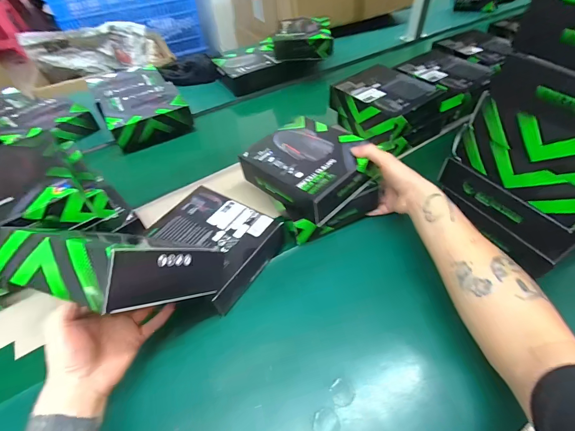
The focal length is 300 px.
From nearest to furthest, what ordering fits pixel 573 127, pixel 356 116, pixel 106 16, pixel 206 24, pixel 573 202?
1. pixel 573 127
2. pixel 573 202
3. pixel 356 116
4. pixel 106 16
5. pixel 206 24

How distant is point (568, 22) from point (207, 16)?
5.493ft

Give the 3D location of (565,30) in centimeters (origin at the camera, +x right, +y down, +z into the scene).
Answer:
(28.1, -18.7, 30.7)

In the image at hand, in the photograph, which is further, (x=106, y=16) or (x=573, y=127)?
(x=106, y=16)

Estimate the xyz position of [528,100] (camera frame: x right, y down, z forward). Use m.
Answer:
(0.281, -0.135, 0.354)

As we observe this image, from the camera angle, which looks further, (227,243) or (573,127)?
(227,243)

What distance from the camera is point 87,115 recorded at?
73.2cm

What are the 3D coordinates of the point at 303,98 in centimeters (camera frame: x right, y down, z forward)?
(4.9, -36.6, 94.4)

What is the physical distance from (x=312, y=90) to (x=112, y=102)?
1.822 ft

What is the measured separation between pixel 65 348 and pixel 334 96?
61.9 cm

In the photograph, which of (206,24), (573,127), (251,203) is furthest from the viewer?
(206,24)

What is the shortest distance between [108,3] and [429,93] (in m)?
1.533

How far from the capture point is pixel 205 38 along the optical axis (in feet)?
5.380

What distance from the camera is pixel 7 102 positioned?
2.520ft

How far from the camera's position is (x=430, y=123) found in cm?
64.1

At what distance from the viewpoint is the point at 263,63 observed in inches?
33.65

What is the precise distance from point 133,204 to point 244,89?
0.539 meters

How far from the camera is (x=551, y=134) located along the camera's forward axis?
0.348 m

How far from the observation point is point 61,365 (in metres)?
0.297

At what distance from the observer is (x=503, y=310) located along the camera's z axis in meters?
0.321

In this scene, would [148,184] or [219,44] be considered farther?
[219,44]

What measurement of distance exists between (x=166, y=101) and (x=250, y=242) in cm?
47.7

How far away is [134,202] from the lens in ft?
2.469
